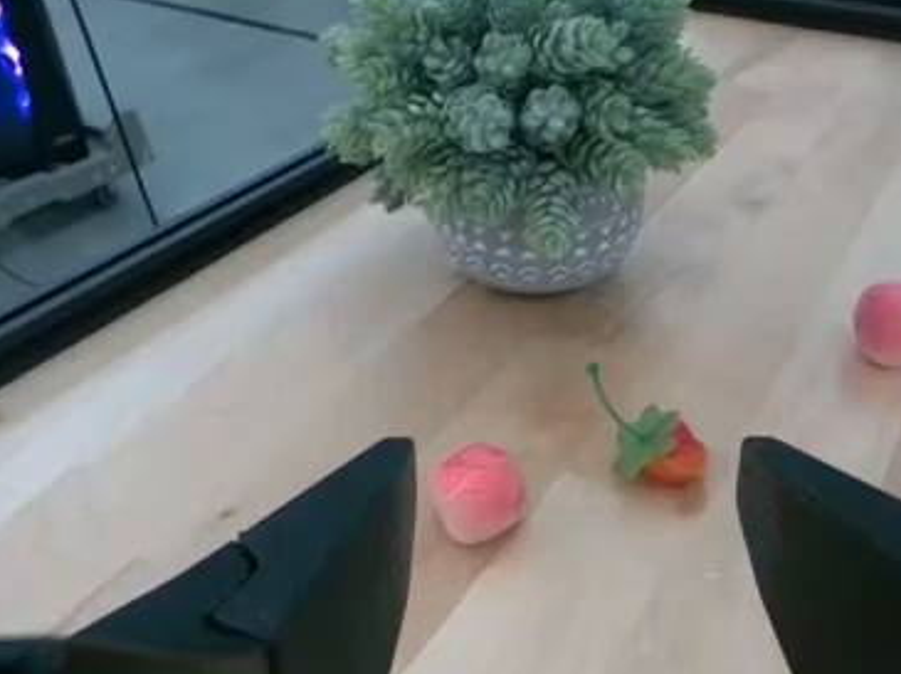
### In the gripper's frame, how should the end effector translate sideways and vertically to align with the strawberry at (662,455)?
Right 0.037 metres, then down 0.066 metres

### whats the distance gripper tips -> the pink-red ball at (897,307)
0.235 metres

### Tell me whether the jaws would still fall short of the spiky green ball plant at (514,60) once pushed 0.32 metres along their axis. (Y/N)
N

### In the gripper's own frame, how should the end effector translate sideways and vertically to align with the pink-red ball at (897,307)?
Right 0.134 metres, then down 0.035 metres

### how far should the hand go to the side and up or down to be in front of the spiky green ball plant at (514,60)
Left 0.010 metres, then up 0.052 metres

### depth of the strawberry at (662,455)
0.255 metres

